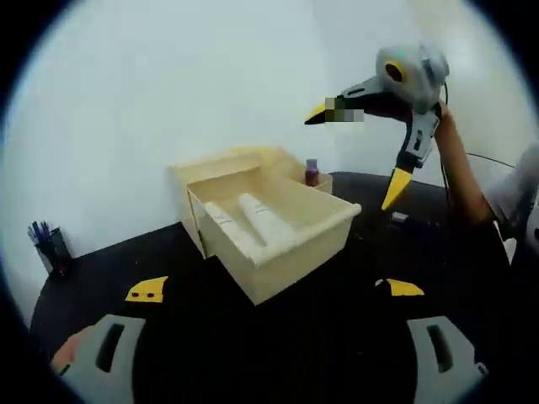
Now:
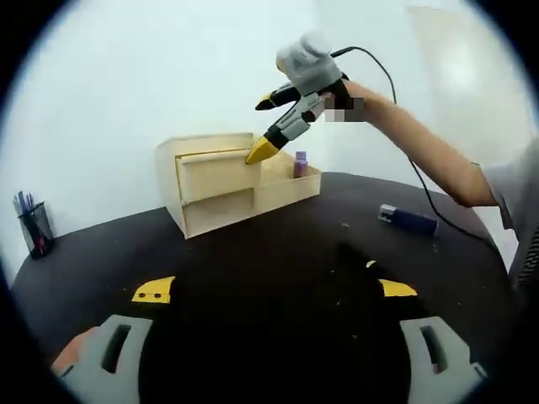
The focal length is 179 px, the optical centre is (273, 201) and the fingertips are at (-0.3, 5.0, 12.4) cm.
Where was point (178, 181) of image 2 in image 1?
[191, 207]
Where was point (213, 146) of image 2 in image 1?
[223, 169]
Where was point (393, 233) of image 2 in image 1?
[404, 243]
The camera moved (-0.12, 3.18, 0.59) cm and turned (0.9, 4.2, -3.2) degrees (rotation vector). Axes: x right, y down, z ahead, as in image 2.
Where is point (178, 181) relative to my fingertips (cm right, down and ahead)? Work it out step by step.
Match in image 1: (191, 207)
Lens distortion: too large to triangulate
Depth ≈ 21.3 cm
Right of the camera ≈ -12.6 cm
Down from the camera ≈ -2.7 cm
Offset = (right, down, depth) - fingertips = (-12.6, -2.7, 21.3) - (-0.3, 5.0, 12.4) = (-12.3, -7.7, 8.9) cm
If I closed now, would that point be between the fingertips? no
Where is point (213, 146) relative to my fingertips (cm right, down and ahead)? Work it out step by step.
Match in image 1: (223, 169)
Lens distortion: too large to triangulate
Depth ≈ 23.8 cm
Right of the camera ≈ -8.6 cm
Down from the camera ≈ -8.0 cm
Offset = (right, down, depth) - fingertips = (-8.6, -8.0, 23.8) - (-0.3, 5.0, 12.4) = (-8.3, -13.0, 11.4) cm
If I closed now, would that point be between the fingertips? no
